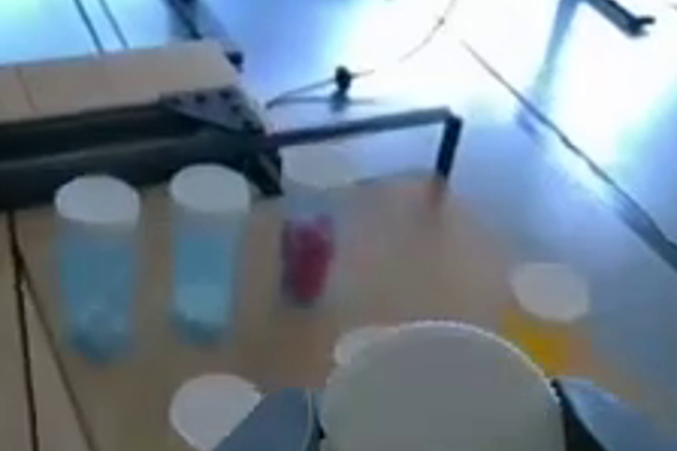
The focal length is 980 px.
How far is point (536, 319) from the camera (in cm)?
30.2
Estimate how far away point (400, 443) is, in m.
0.094
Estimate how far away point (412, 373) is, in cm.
9.8
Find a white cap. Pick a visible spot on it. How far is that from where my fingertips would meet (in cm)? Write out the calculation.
Where the fingertips would meet: pixel (440, 421), depth: about 10.9 cm
White cap: pixel (216, 401), depth: about 25.7 cm
Ahead = object depth - fingertip depth = 25.7 - 10.9 = 14.8 cm
Right of the fingertips: about -4.4 cm
Down from the fingertips: about 2.0 cm
Straight-line distance = sqrt(ahead^2 + right^2 + down^2) = sqrt(14.8^2 + (-4.4)^2 + 2.0^2) = 15.6 cm
